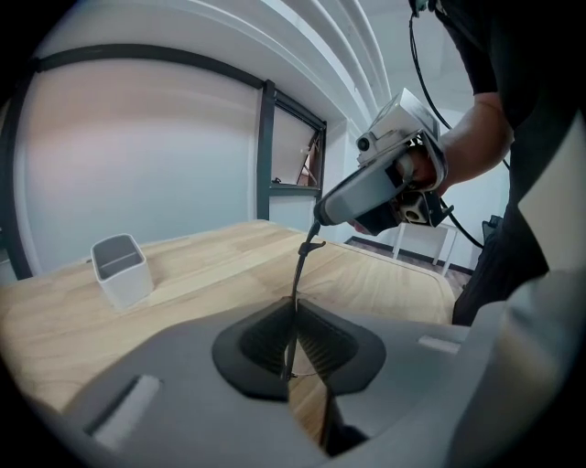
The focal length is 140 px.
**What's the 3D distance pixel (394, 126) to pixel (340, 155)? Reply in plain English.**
The distance is about 1653 millimetres.

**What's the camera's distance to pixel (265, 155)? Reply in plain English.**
Looks like 1007 millimetres.

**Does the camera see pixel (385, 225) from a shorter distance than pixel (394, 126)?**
no

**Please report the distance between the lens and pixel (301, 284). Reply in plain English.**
Roughly 252 millimetres.

